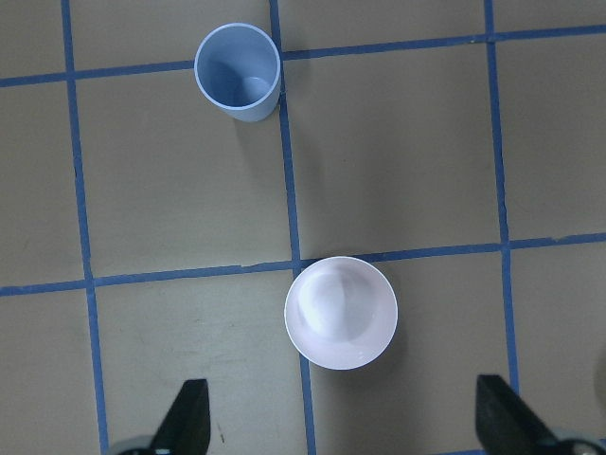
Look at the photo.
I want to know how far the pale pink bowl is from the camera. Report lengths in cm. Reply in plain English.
It's roughly 50.3 cm from the lens.
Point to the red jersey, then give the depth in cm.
I can't tell, because I don't see any red jersey.
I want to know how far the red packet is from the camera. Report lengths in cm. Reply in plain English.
I don't see a red packet.
